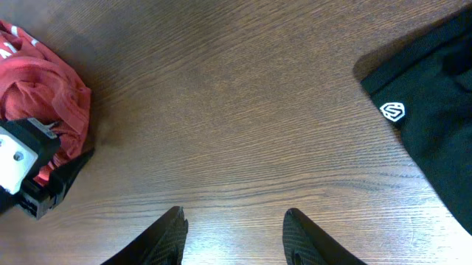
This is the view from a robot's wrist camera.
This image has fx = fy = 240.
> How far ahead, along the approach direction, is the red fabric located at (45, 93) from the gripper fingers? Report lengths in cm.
Looks like 22.2 cm.
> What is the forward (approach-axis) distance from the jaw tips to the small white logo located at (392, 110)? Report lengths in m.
0.107 m more.
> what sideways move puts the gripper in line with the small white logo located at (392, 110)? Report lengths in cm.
It comes to 12.5 cm to the right.
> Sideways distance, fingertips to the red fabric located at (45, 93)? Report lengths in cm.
Something like 24.2 cm to the left.
